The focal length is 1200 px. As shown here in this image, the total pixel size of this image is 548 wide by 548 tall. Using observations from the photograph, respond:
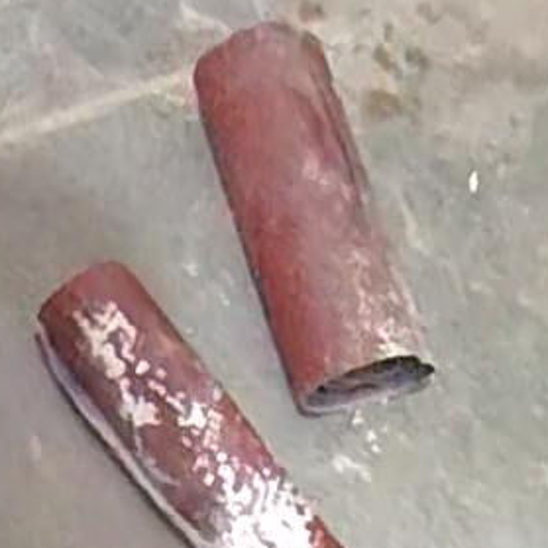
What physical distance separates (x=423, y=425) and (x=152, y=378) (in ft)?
0.233

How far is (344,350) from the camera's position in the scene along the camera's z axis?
0.293m

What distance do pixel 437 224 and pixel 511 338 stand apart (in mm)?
40

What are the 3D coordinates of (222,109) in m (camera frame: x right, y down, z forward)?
(-0.014, -0.046, 0.343)

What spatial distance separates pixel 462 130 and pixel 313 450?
101 millimetres

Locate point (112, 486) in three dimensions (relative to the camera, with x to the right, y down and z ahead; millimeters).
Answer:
(-40, 53, 296)

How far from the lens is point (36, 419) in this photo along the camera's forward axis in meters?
0.304

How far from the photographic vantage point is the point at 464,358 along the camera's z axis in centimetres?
31.6

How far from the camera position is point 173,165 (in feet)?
1.126

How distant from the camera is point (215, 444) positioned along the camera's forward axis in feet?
0.935

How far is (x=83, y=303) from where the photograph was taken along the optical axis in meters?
0.304

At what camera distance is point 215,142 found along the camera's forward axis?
34.5cm

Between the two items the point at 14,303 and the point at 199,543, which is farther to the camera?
the point at 14,303

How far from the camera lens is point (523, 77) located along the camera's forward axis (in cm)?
35.8

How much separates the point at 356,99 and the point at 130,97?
2.58 inches

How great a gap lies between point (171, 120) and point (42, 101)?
0.039 meters

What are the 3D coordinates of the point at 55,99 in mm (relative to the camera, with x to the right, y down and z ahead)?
(-63, -50, 354)

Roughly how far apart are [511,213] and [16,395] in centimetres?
14.3

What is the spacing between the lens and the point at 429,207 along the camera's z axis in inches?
13.42
